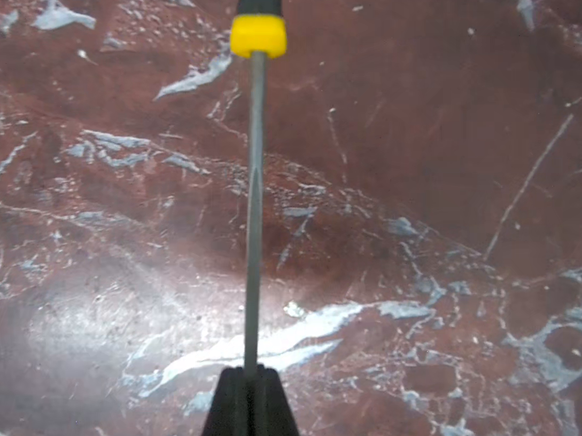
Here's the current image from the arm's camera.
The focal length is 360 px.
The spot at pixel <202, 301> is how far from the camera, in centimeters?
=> 15.5 cm.
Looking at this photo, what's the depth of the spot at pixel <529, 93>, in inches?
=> The spot at pixel <529, 93> sits about 5.8 in away.
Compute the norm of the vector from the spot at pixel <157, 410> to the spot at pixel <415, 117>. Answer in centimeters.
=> It comes to 16.1 cm.
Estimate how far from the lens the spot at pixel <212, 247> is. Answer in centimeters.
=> 15.1 cm, roughly.
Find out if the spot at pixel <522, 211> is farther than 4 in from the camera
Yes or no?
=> Yes.
